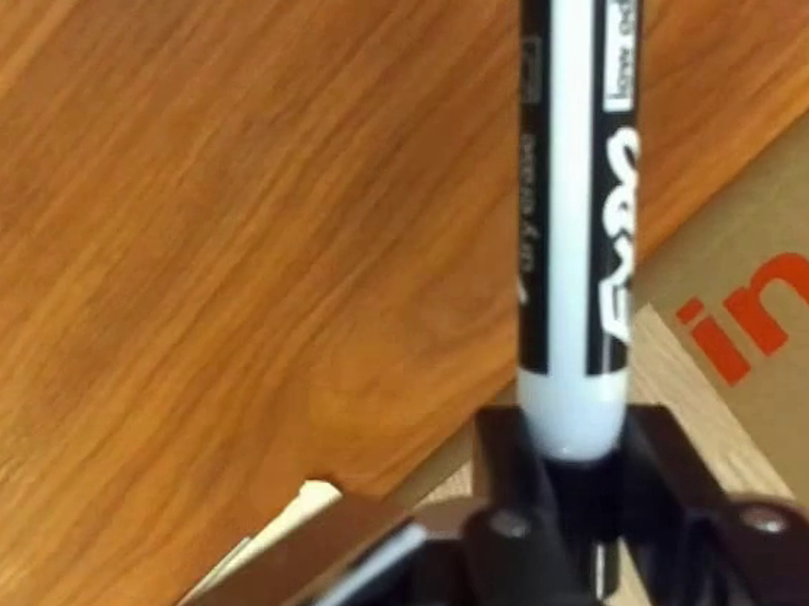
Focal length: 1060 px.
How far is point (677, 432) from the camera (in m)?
0.159
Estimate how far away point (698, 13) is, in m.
0.239
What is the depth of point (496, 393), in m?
0.292
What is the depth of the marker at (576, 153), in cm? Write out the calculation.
Physical size ≈ 1.6 cm
Edges: (519, 153), (640, 153)
Apparent size = 640 − 519 = 121 px
Distance = focal length × physical size / apparent size = 1060 × 1.6 / 121 = 14.0 cm
